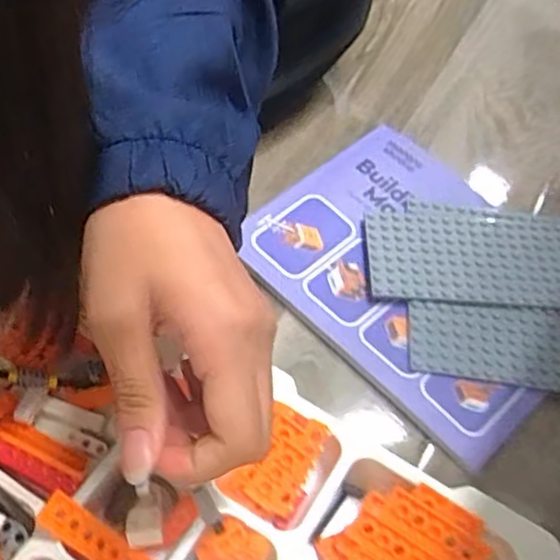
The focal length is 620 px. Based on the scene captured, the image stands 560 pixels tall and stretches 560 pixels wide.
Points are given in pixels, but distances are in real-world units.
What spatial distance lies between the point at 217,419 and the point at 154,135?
11.0 centimetres

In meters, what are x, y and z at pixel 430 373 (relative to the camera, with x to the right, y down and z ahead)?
(0.081, 0.053, 0.351)

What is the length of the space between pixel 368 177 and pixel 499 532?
0.230m

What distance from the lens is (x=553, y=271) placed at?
39.2 cm

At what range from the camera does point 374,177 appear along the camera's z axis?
1.385 ft

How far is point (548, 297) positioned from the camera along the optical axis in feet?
1.255

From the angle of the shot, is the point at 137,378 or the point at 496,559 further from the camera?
the point at 496,559

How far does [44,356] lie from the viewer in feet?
1.011

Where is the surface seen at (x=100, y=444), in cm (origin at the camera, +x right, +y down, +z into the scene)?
(-9.1, 8.4, 30.2)

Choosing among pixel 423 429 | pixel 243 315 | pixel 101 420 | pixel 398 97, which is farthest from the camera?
pixel 398 97

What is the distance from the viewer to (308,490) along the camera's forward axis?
29.3cm

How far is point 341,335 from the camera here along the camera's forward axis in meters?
0.360

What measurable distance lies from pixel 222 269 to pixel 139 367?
1.82 inches

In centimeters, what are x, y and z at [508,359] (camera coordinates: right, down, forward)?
(12.5, 4.6, 36.0)

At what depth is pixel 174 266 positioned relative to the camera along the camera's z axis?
0.216m

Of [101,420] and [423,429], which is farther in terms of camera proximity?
[423,429]

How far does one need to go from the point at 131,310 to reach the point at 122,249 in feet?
0.072

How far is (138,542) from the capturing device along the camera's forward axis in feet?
0.871

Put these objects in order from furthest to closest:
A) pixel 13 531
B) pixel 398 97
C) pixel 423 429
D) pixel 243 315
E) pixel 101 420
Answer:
pixel 398 97, pixel 423 429, pixel 101 420, pixel 13 531, pixel 243 315

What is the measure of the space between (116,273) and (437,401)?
20.3 centimetres

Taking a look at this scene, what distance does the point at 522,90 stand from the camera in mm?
490

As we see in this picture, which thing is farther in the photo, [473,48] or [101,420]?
[473,48]

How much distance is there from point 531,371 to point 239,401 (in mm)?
214
